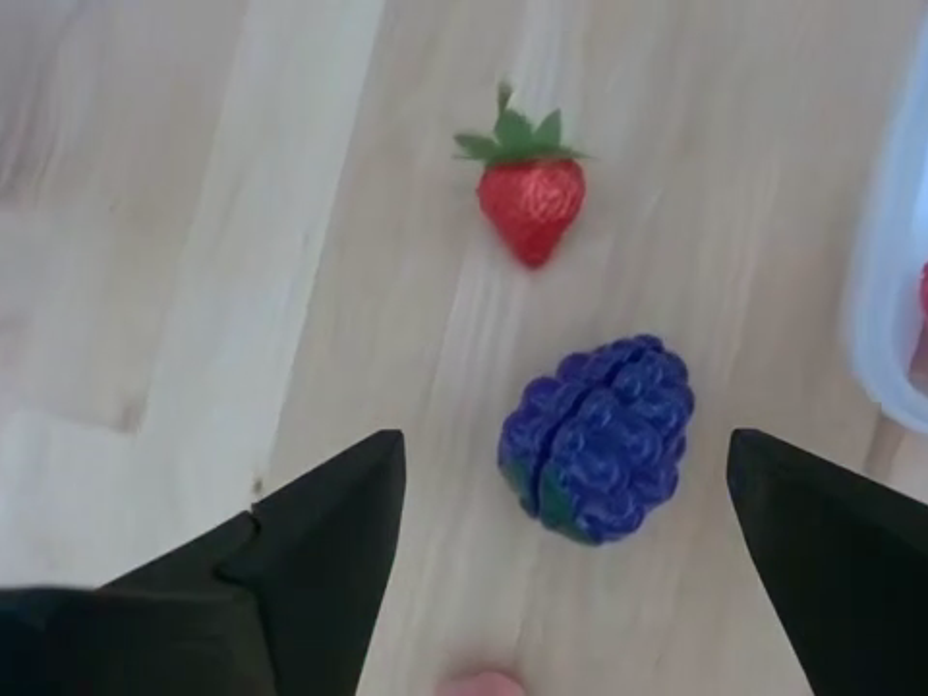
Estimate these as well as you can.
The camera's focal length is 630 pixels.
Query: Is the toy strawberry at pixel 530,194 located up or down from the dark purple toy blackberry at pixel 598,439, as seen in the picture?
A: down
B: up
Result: B
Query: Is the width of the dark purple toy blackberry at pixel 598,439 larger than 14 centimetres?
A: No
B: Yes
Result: A
